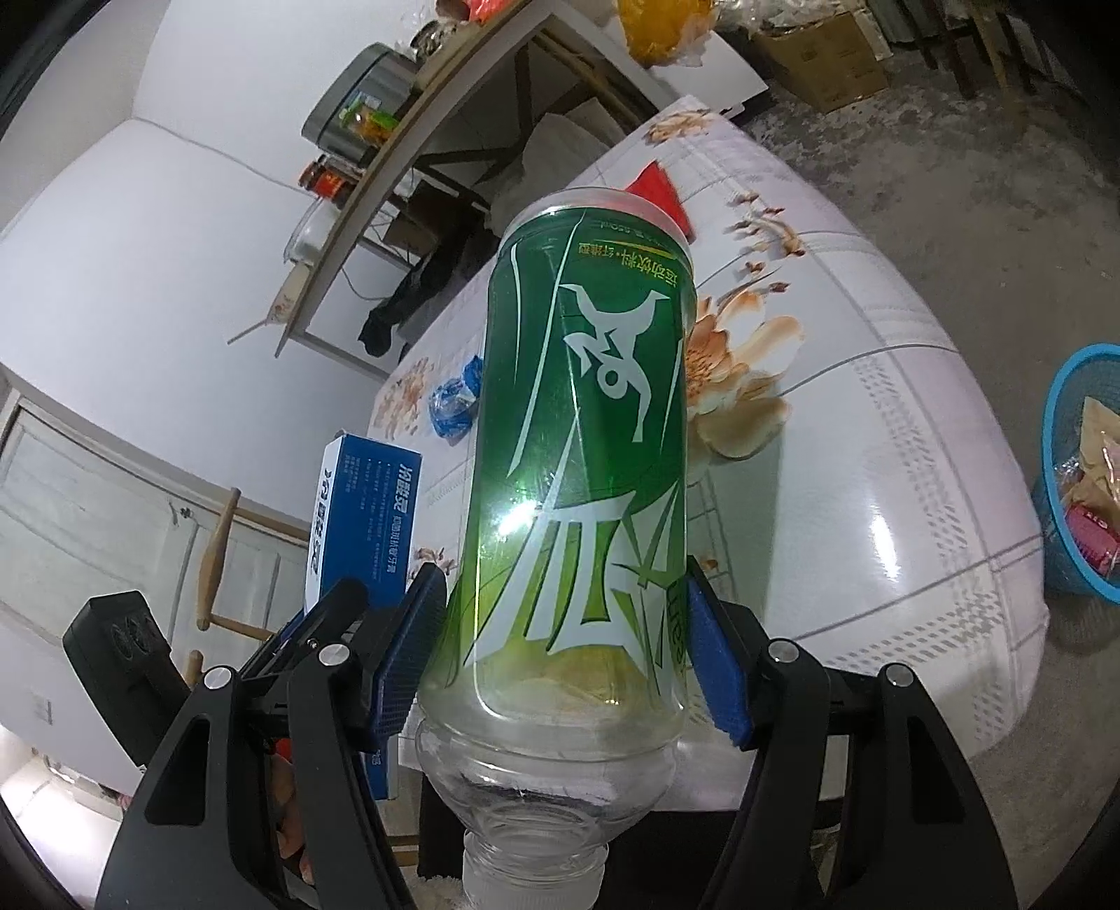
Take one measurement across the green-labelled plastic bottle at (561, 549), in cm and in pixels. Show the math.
True size ~ 5.4 cm
Edges: (462, 544), (686, 556)
Size in pixels = sqrt((686 - 462)**2 + (556 - 544)**2) = 224 px
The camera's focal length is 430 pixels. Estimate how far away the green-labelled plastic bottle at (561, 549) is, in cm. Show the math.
Depth = focal length * true size / size in pixels = 430 * 5.4 / 224 = 10.4 cm
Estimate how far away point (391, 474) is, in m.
0.217
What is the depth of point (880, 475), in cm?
12.3
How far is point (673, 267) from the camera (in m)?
0.116
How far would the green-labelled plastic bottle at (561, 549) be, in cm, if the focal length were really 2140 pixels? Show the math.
Depth = focal length * true size / size in pixels = 2140 * 5.4 / 224 = 51.6 cm
